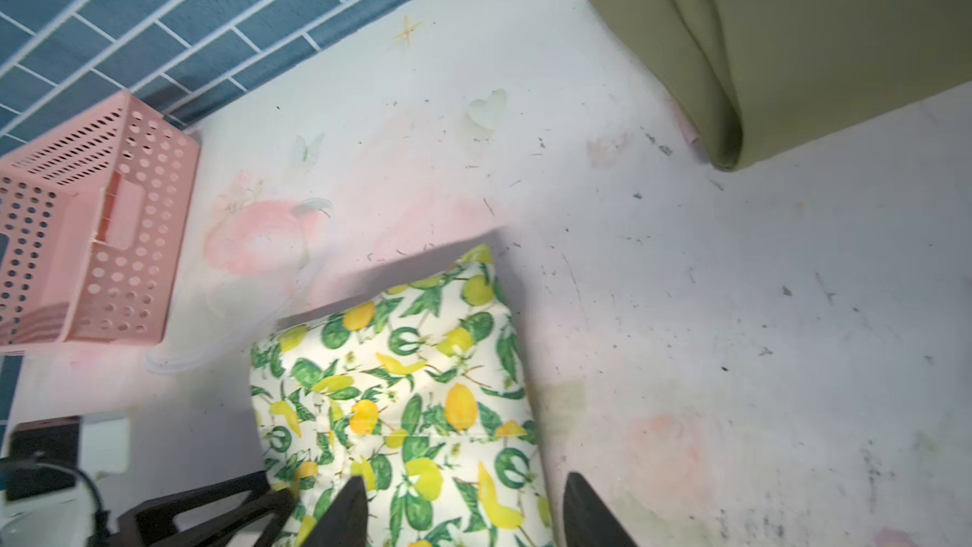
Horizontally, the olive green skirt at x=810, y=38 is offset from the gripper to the right.
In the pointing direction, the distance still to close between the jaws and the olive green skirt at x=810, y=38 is 5.4 in.
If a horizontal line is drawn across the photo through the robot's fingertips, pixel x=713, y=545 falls below it.
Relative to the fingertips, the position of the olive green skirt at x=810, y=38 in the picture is higher.
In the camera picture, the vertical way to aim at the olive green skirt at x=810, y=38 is up.
